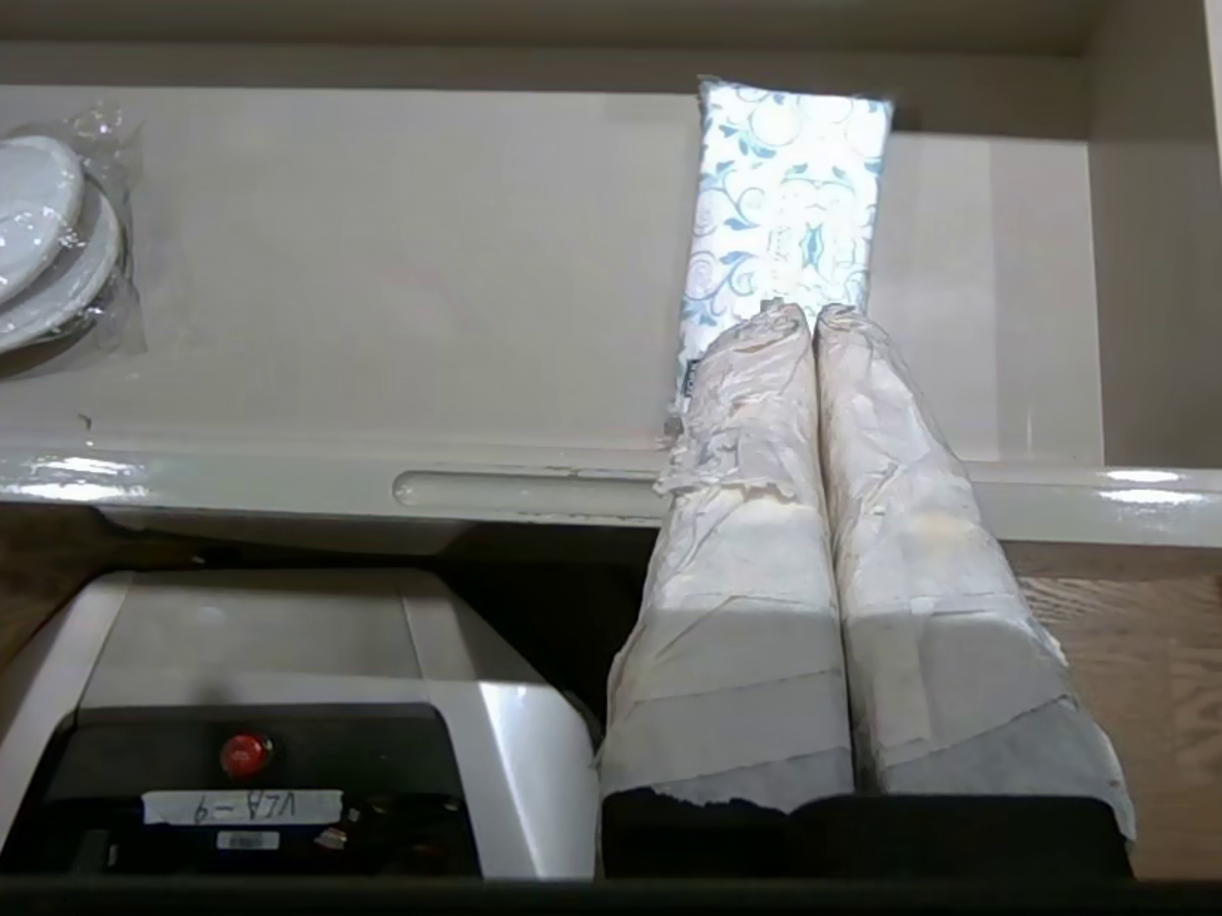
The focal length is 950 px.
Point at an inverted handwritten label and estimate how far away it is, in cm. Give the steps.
Position in the image: (239, 808)
Opposite edges: (144, 808), (342, 808)
Apparent size = 342 - 144 = 198 px
Physical size: about 13.2 cm
Depth = focal length * physical size / apparent size = 950 * 13.2 / 198 = 63.3 cm
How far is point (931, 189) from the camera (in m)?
0.552
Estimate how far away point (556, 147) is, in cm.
56.7
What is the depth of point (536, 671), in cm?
64.2
